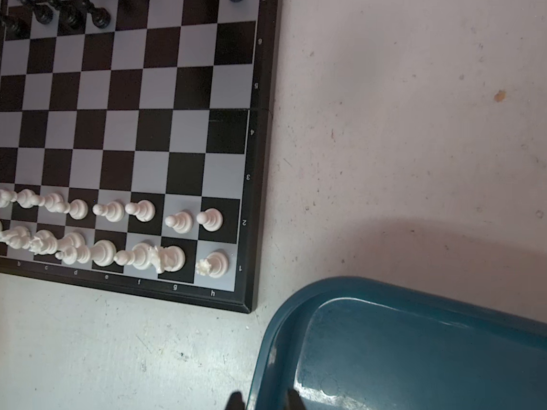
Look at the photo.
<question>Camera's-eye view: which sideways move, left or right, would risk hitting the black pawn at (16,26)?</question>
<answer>left</answer>
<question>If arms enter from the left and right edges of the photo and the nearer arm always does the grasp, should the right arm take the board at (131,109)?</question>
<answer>no</answer>
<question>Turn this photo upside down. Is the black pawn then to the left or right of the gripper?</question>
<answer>right</answer>
